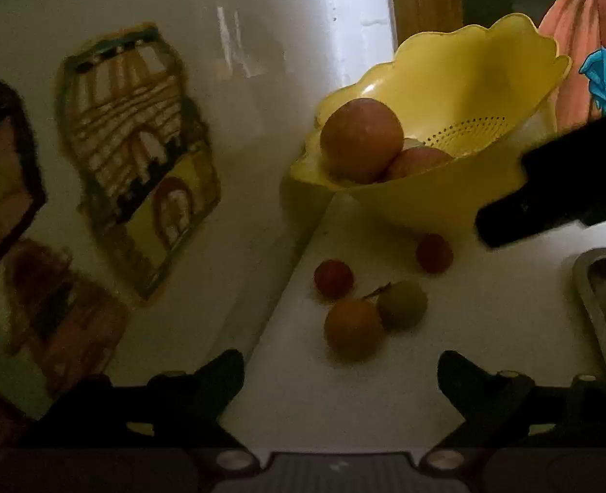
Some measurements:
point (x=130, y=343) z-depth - 12 cm
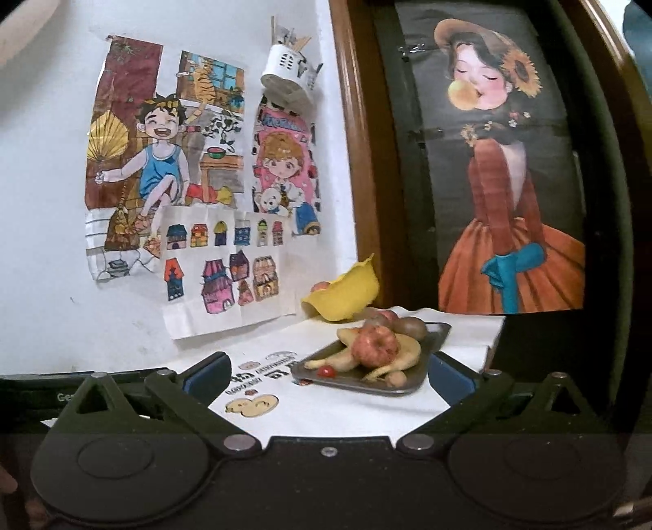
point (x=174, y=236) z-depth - 53 cm
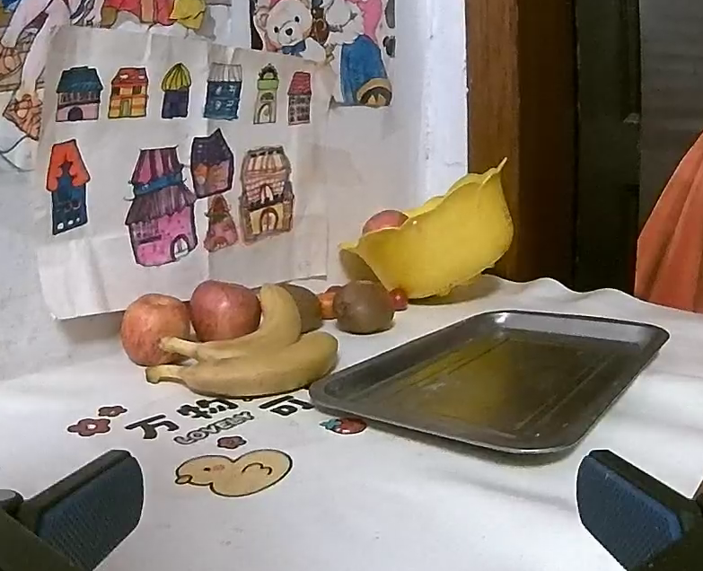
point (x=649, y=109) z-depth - 96 cm
